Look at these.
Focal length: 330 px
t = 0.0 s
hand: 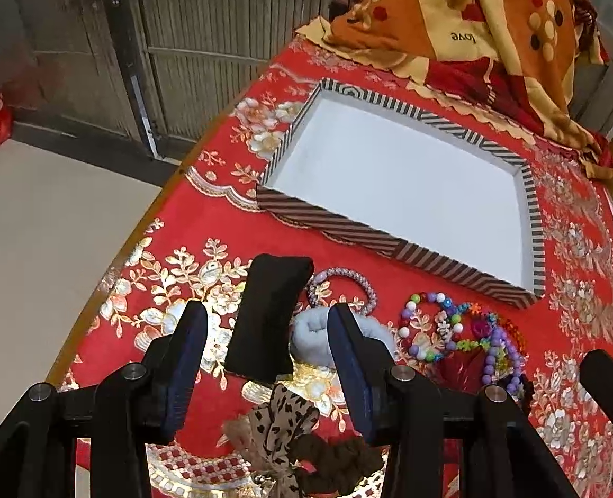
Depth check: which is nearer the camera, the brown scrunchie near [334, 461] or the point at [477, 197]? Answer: The brown scrunchie near [334, 461].
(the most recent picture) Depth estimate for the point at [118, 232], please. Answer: 118.7 cm.
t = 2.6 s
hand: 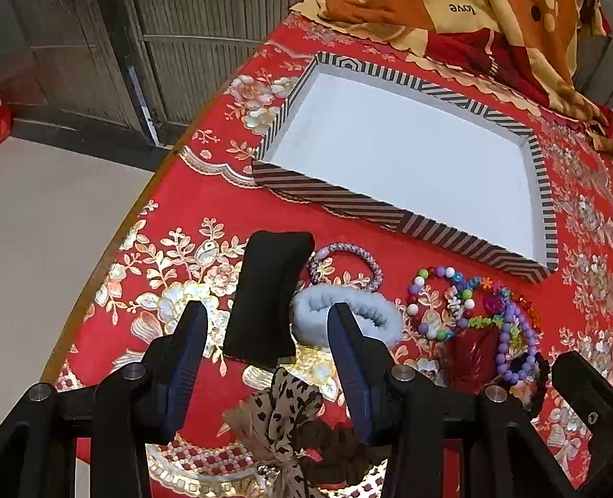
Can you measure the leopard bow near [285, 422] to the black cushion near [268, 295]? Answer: 9.1 cm.
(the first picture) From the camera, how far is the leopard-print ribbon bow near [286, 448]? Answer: 19.3 cm.
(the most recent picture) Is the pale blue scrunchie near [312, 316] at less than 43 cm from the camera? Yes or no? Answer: Yes.
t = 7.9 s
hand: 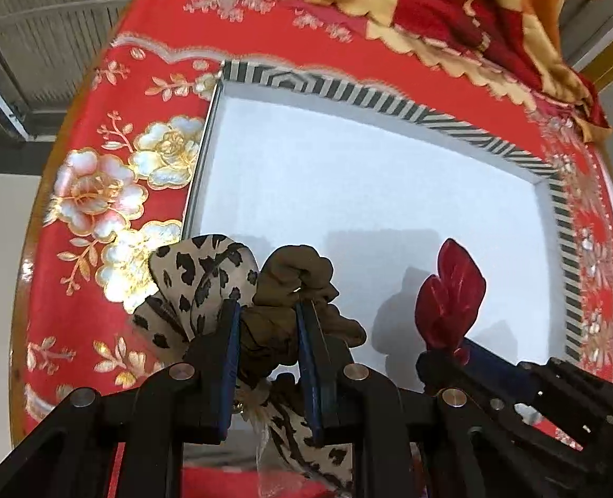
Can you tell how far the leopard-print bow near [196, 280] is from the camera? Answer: 11.0 cm.
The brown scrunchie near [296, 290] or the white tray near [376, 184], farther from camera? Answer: The white tray.
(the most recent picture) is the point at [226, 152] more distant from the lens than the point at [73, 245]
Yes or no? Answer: Yes.
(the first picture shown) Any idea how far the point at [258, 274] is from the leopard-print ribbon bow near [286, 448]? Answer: 13.7 cm.
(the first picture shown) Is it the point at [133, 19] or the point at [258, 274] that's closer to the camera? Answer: The point at [258, 274].
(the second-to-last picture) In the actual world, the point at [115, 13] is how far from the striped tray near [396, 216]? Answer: 118.3 cm.
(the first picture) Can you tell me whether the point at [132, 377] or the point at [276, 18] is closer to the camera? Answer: The point at [132, 377].
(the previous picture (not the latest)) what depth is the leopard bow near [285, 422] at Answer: 18.7 cm.
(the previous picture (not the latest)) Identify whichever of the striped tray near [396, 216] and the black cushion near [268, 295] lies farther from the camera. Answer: The striped tray.
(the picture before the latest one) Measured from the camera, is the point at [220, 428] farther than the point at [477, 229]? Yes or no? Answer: No.
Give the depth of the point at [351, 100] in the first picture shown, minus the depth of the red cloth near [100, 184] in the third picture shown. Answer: 26.6 cm.
